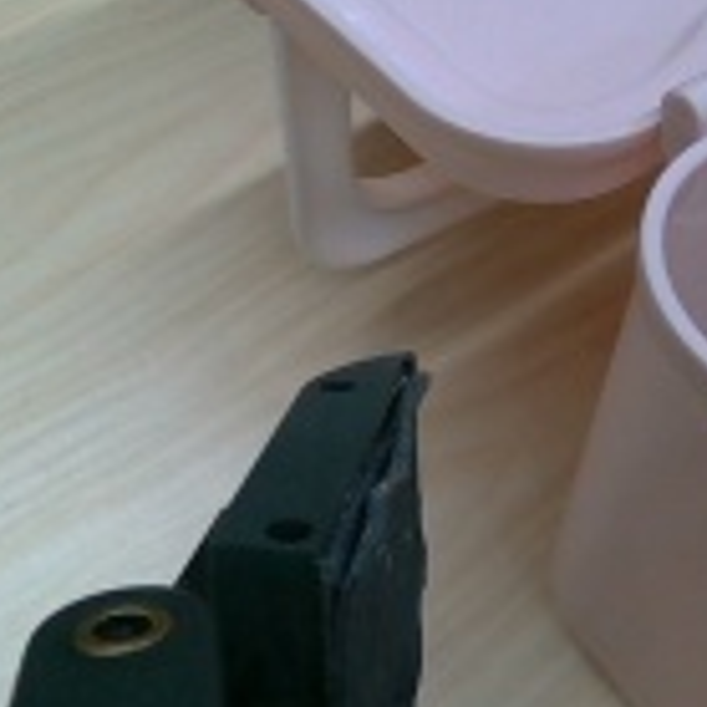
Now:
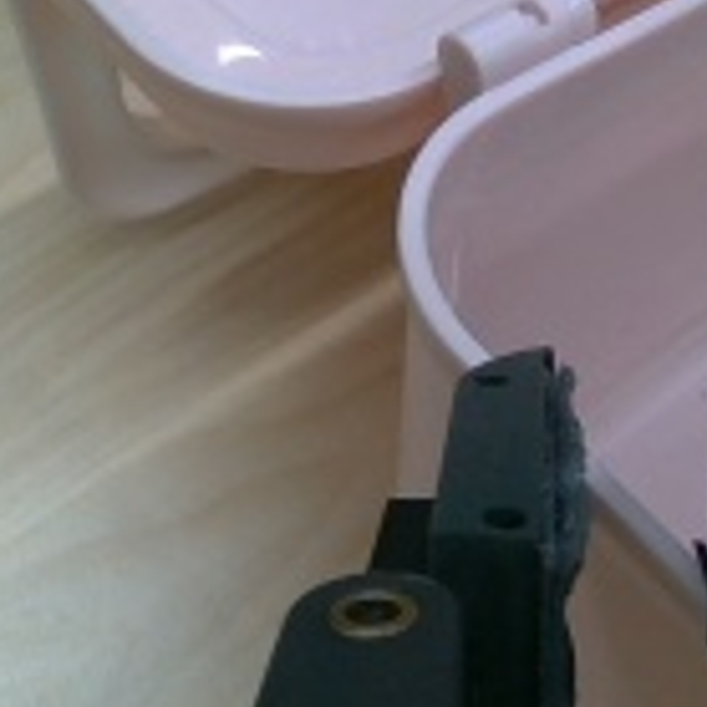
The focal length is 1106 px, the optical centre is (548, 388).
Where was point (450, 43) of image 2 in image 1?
[673, 97]
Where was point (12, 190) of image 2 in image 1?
[209, 194]
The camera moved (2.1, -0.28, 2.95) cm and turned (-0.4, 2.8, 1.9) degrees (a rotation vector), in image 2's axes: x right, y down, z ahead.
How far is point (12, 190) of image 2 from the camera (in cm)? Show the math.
Match in image 1: (209, 194)
Lens distortion: small
With the camera's turn undone = (209, 194) rotated by (0.4, -2.8, -1.9) degrees = (142, 195)
Shift in x = 142 - 12 = 130 px
Pixels from centre = 142 - 548 = -406 px
Depth = (focal length * move right - pixels from centre * move ahead) / shift = (1106 * 2.1 - (-406) * 2.95) / 130 = (2322.6 - (-1197.7)) / 130 = 3520.3 / 130 = 27.1 cm
